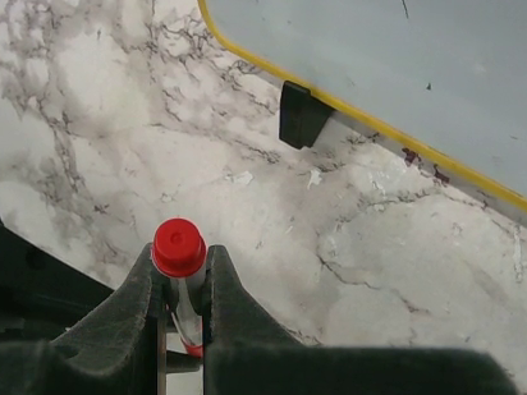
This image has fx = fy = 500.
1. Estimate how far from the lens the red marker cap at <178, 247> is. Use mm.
107 millimetres.
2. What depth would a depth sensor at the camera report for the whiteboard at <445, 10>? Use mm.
145 millimetres.
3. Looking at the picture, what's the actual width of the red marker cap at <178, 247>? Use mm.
11 millimetres.
